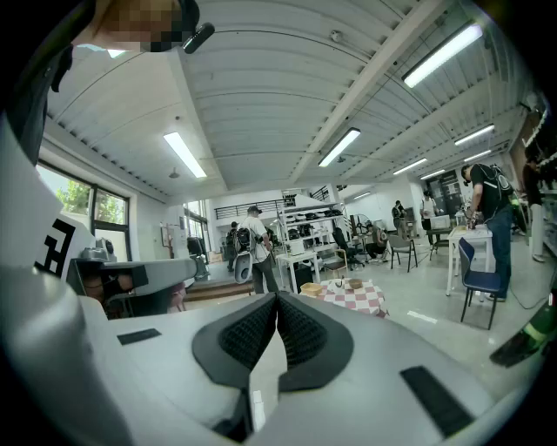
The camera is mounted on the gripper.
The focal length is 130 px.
The cup at x=337, y=282 or the point at x=250, y=106: which one is nearer the camera? The cup at x=337, y=282
Estimate the distance from the camera to the point at x=371, y=199. 5.32m
By what amount is the point at x=278, y=137 deeper than the point at x=344, y=107? 0.71m
What is the direct line distance between the cup at x=337, y=282 and the point at x=371, y=199? 6.06m
Which object lies further away from the lens, the point at x=275, y=139 or the point at x=311, y=286? The point at x=275, y=139
What's the spatial distance between the point at x=250, y=106 and the point at x=278, y=137? 0.80m
